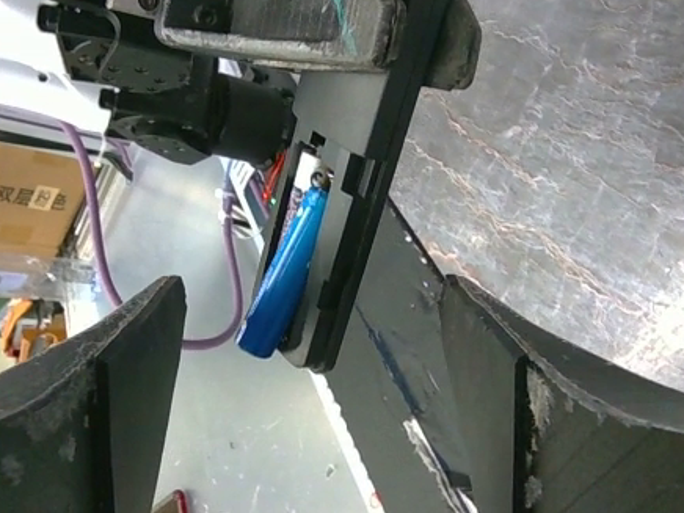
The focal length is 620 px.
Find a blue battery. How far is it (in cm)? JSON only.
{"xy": [284, 281], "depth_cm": 14.3}
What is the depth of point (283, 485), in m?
0.432
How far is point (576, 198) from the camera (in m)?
0.290
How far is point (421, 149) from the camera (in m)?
0.377
